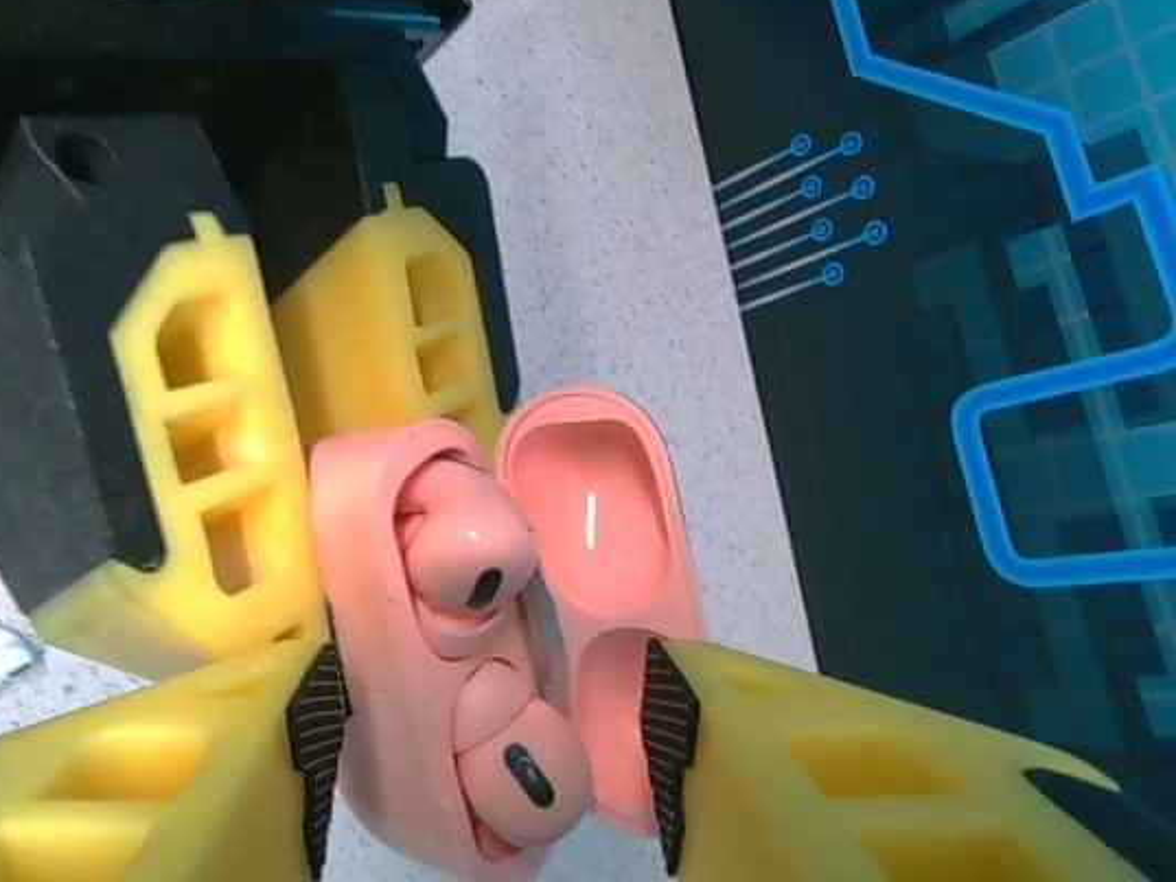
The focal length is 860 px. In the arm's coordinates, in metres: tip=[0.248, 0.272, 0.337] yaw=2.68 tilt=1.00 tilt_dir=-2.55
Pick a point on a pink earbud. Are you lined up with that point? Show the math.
Pink earbud: pixel (522, 760)
Where the gripper would land if lowered straight down: (437, 684)
Error right in the picture ≈ 0.010 m
Error up in the picture ≈ -0.009 m
Picture right, in the arm's axes = (cos(yaw), sin(yaw)) = (cos(2.68), sin(2.68)) = (-0.895, 0.445)
Picture up, in the arm's axes = (-sin(yaw), cos(yaw)) = (-0.445, -0.895)
Move = error right × picture right + error up × picture up = 0.010 × (-0.895, 0.445) + (-0.009) × (-0.445, -0.895) = (-0.005, 0.013) m
Target = tip + move = (0.248, 0.272) + (-0.005, 0.013) = (0.243, 0.285) m
Distance to move = √((-0.005)² + 0.013²) = 0.014 m
Lined up (within 0.02 m)? 0.014 < 0.02, so yes
